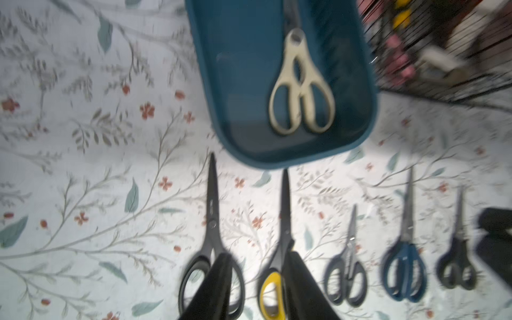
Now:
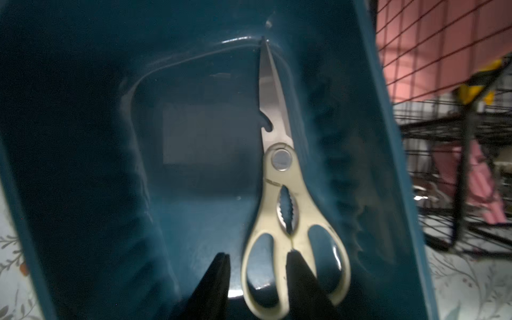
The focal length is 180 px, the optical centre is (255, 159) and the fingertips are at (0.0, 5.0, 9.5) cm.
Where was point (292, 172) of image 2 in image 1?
[302, 47]
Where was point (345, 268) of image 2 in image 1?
[331, 108]
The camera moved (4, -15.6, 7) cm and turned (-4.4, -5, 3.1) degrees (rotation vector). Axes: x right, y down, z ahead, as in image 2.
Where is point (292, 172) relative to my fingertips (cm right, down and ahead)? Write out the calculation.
Same point in image 1: (302, 47)
Lens distortion: small, but non-square pixels can throw off triangulation
Depth by eye ~ 13.2 cm
Right of the camera = (x - centre x) * depth / focal length = (292 - 255) * 13.2 / 180 = 2.7 cm
Down from the camera = (y - centre y) * depth / focal length = (172 - 159) * 13.2 / 180 = 1.0 cm
From the fingertips = (right, down, depth) - fingertips = (2.7, 1.0, 13.2) - (0.0, 5.0, 9.5) = (2.7, -4.0, 3.7) cm
Would closing now pinch that exact spot? no
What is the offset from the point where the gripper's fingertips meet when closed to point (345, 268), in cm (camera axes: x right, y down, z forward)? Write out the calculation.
Same point in image 1: (331, 108)
Lens distortion: small
Corrected for the turn = (331, 108) rotated by (4.4, 5, -3.1) degrees = (349, 85)
Shift in y = 85 - 268 = -183 px
Pixels from centre = 85 - 159 = -74 px
Depth = (focal length * move down - pixels from centre * move ahead) / shift = (180 * (-15.6) - (-74) * 7) / (-183) = (-2808 - (-518)) / (-183) = -2290 / (-183) = 12.5 cm
Right of the camera ~ 6.3 cm
Down from the camera ~ 7.1 cm
From the fingertips = (right, down, depth) - fingertips = (6.3, 7.1, 12.5) - (0.0, 5.0, 9.5) = (6.3, 2.1, 3.0) cm
Would closing now pinch that exact spot? no
